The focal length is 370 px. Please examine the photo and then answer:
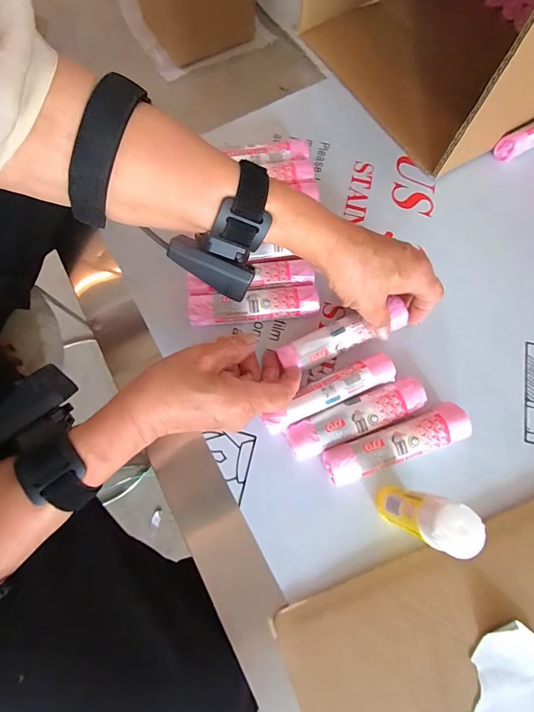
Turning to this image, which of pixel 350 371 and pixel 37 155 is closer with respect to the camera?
pixel 37 155

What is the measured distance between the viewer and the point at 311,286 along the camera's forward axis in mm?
351

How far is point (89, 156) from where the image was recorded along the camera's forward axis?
0.620 ft

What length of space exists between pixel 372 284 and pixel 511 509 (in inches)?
8.71

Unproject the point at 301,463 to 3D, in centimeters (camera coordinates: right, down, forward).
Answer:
(2.7, 8.8, 33.4)

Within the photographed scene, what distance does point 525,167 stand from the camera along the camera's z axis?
16.61 inches

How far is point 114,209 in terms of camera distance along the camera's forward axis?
22.5cm

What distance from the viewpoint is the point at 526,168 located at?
0.42 metres

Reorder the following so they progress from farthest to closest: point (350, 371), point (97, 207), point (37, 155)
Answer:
point (350, 371) > point (97, 207) > point (37, 155)

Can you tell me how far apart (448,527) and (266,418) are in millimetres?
141

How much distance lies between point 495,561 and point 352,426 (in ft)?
0.48

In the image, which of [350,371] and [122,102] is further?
[350,371]

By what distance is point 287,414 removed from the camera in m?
0.31

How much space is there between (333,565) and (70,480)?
0.21m

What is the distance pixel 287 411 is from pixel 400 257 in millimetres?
149

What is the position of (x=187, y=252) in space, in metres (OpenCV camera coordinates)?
(-0.062, -0.083, 0.269)

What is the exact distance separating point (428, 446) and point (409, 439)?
0.02 m

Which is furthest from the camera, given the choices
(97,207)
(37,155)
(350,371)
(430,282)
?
(350,371)

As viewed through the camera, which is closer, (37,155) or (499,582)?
(37,155)

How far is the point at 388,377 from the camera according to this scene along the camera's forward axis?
0.33m

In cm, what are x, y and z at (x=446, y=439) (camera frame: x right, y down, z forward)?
(14.5, 6.3, 32.2)

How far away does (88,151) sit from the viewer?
187mm

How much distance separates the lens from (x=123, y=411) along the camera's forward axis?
249 mm
